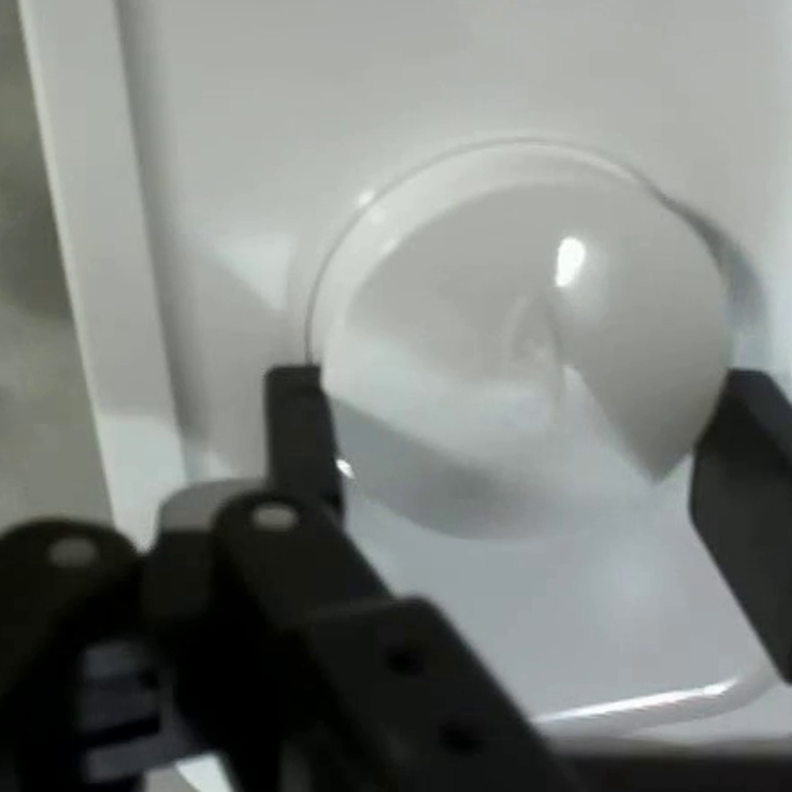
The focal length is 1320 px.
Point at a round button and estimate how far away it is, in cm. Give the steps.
Position in the image: (523, 345)
Edge pixels: (311, 340), (730, 340)
Size in the image = 730 - 311 = 419 px
Physical size ≈ 5.1 cm
Depth = focal length × physical size / size in the image = 1320 × 5.1 / 419 = 16.1 cm
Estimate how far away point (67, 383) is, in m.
0.286
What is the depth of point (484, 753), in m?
0.086
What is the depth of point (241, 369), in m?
0.167
